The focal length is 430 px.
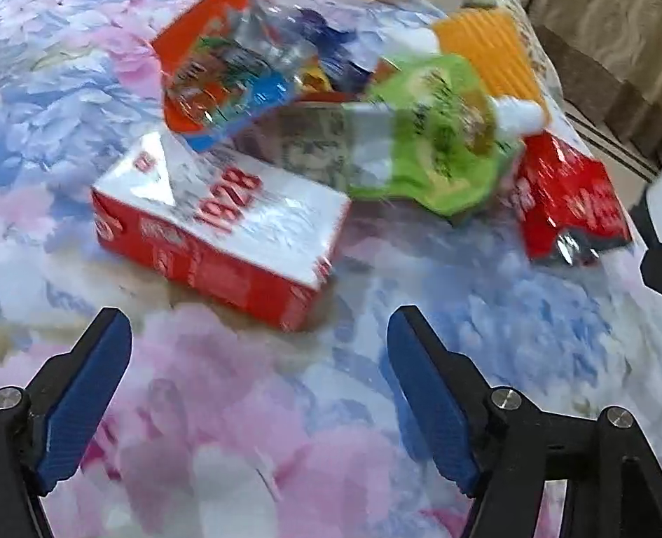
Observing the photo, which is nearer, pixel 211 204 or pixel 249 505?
pixel 249 505

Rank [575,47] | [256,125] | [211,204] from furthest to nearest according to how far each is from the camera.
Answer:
1. [575,47]
2. [256,125]
3. [211,204]

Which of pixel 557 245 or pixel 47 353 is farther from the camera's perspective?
pixel 557 245

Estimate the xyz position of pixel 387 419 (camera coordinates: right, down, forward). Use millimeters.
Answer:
(21, 54, 149)

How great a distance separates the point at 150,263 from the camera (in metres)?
0.147

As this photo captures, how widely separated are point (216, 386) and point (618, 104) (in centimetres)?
210.9

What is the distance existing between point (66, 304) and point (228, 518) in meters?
0.092

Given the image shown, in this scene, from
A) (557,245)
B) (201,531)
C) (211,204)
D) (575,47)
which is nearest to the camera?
(201,531)

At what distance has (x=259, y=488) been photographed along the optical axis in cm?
12.3

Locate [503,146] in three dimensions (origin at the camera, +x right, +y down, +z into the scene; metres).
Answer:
(0.081, -0.053, 0.183)

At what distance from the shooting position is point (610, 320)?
0.691 ft

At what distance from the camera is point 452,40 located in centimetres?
21.5

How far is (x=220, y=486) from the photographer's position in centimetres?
11.9

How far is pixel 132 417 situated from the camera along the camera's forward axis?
121 millimetres

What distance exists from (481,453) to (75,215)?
16.5 cm

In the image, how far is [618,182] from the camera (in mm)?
1402

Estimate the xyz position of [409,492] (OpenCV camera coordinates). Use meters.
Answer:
(0.030, 0.078, 0.135)

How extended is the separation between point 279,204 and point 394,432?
91 millimetres

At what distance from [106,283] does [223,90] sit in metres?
0.085

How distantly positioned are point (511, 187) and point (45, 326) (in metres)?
0.241

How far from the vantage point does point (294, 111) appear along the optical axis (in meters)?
0.175

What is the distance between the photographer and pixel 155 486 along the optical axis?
0.112m

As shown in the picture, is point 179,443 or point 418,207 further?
point 418,207
